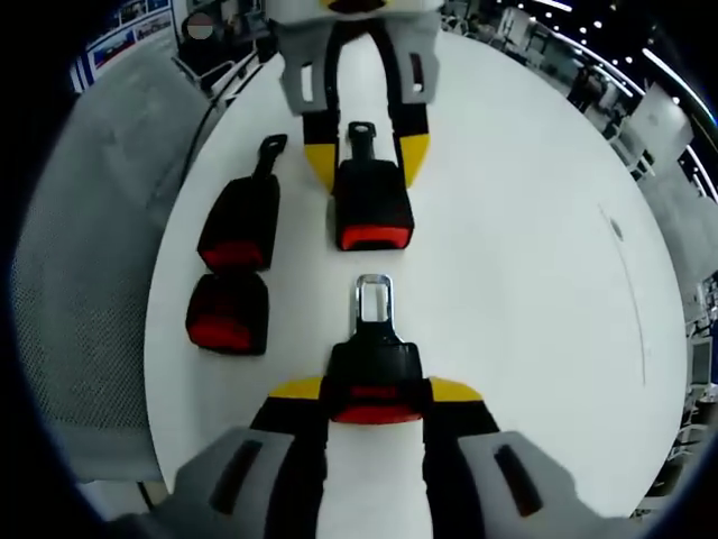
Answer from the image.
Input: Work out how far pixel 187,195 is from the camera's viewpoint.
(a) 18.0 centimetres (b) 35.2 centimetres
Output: (a)
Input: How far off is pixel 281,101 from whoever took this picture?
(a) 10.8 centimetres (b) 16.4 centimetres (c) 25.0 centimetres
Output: (c)
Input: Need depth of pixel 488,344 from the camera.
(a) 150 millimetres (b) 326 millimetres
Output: (a)
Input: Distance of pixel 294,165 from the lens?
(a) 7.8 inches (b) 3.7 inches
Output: (a)
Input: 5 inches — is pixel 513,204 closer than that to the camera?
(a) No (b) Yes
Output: (a)
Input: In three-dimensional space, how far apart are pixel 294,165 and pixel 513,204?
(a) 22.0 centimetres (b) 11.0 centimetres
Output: (a)
